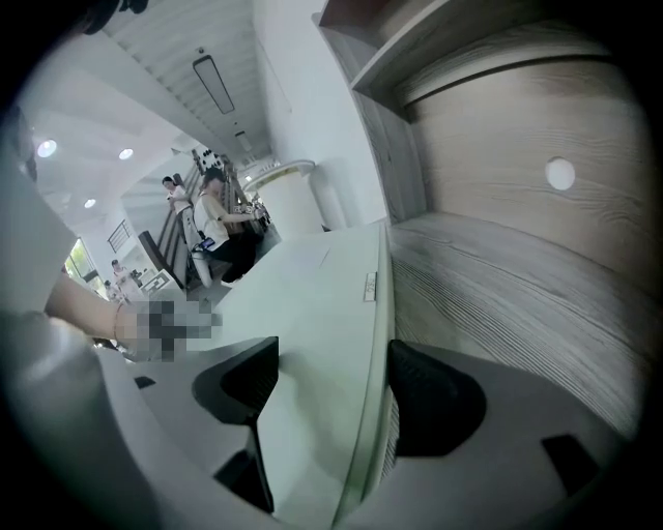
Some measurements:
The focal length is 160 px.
How far off is point (343, 213) from whoever took this picture? Use inches.
43.6

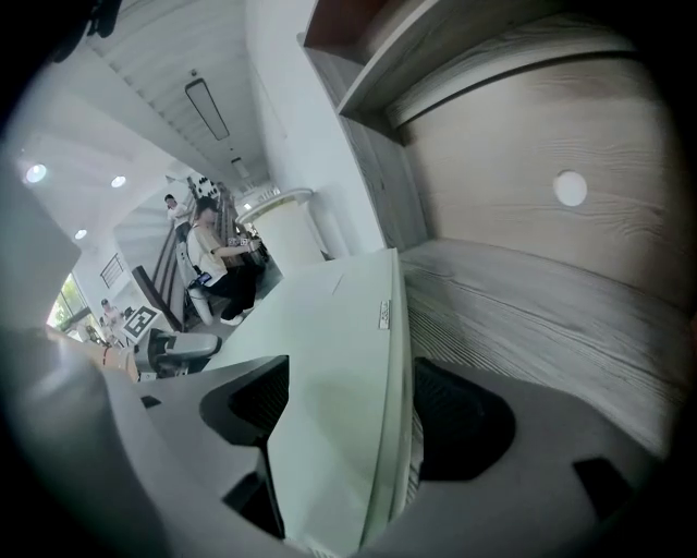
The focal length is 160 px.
How far off is point (277, 372) from whoever took this picture? Use inches.
2.8

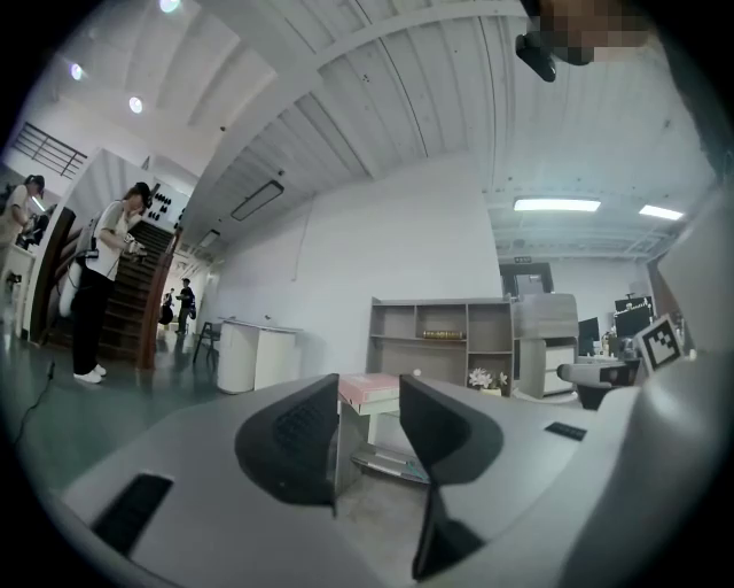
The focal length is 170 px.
How far off is point (345, 142) from whoever took this picture? Use inches.
57.8

